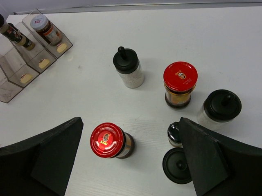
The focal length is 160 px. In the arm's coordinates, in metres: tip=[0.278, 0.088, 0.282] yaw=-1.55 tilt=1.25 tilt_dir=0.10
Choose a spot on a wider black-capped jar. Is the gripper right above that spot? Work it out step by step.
Wider black-capped jar: at (222, 107)
Spot straight below the gripper: (155, 146)
Gap right in the picture ≈ 0.136 m
Gap up in the picture ≈ 0.060 m
Picture right, in the arm's axes = (cos(yaw), sin(yaw)) = (cos(-1.55), sin(-1.55)) = (0.021, -1.000)
Picture up, in the arm's axes = (-sin(yaw), cos(yaw)) = (1.000, 0.021)
Move = gap right × picture right + gap up × picture up = 0.136 × (0.021, -1.000) + 0.060 × (1.000, 0.021) = (0.063, -0.135) m
New position = tip + move = (0.278, 0.088) + (0.063, -0.135) = (0.341, -0.047) m
Length of the move = √(0.063² + (-0.135)²) = 0.149 m
Lined up (within 0.02 m)? 0.149 ≥ 0.02, so no
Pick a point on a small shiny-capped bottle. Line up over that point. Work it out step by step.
Small shiny-capped bottle: at (174, 134)
Spot straight below the gripper: (155, 146)
Gap right in the picture ≈ 0.046 m
Gap up in the picture ≈ 0.014 m
Picture right, in the arm's axes = (cos(yaw), sin(yaw)) = (cos(-1.55), sin(-1.55)) = (0.021, -1.000)
Picture up, in the arm's axes = (-sin(yaw), cos(yaw)) = (1.000, 0.021)
Move = gap right × picture right + gap up × picture up = 0.046 × (0.021, -1.000) + 0.014 × (1.000, 0.021) = (0.015, -0.046) m
New position = tip + move = (0.278, 0.088) + (0.015, -0.046) = (0.293, 0.042) m
Length of the move = √(0.015² + (-0.046)²) = 0.048 m
Lined up before moving (within 0.02 m)? 0.048 ≥ 0.02, so no
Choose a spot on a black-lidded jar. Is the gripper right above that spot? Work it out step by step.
Black-lidded jar: at (177, 165)
Spot straight below the gripper: (155, 146)
Gap right in the picture ≈ 0.043 m
Gap up in the picture ≈ -0.041 m
Picture right, in the arm's axes = (cos(yaw), sin(yaw)) = (cos(-1.55), sin(-1.55)) = (0.021, -1.000)
Picture up, in the arm's axes = (-sin(yaw), cos(yaw)) = (1.000, 0.021)
Move = gap right × picture right + gap up × picture up = 0.043 × (0.021, -1.000) + (-0.041) × (1.000, 0.021) = (-0.040, -0.044) m
New position = tip + move = (0.278, 0.088) + (-0.040, -0.044) = (0.238, 0.044) m
Length of the move = √((-0.040)² + (-0.044)²) = 0.059 m
Lined up (within 0.02 m)? 0.059 ≥ 0.02, so no
